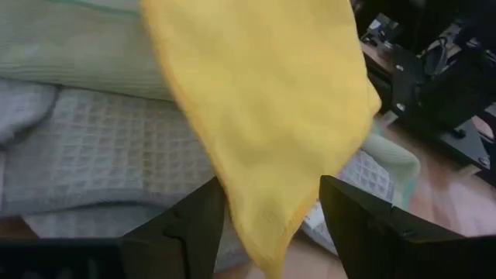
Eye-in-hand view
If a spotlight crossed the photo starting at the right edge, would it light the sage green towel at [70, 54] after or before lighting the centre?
After
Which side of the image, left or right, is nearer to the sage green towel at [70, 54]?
Left
